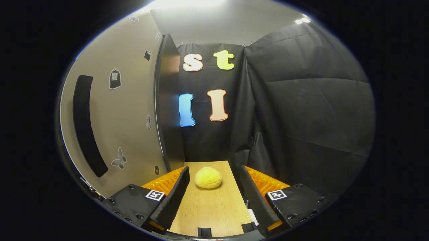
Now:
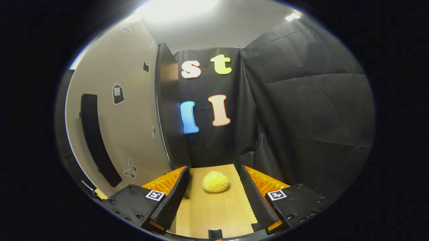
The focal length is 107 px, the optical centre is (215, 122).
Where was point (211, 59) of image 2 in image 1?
[215, 54]
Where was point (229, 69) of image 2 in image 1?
[231, 65]
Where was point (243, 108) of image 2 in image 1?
[242, 105]
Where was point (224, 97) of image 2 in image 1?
[223, 92]
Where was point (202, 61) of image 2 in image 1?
[205, 55]
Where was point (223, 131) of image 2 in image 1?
[219, 126]
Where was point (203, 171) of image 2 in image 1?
[196, 166]
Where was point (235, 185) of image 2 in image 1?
[228, 182]
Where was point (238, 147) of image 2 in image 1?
[234, 144]
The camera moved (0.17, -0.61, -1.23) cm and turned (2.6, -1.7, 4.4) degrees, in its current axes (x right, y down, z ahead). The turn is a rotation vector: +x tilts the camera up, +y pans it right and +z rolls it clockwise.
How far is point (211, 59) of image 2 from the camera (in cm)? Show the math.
Match in image 1: (215, 54)
Lens distortion: too large to triangulate
Depth by eye ~ 92.8 cm
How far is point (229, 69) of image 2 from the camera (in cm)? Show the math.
Match in image 1: (231, 65)
Lens distortion: too large to triangulate
Depth by eye ~ 95.0 cm
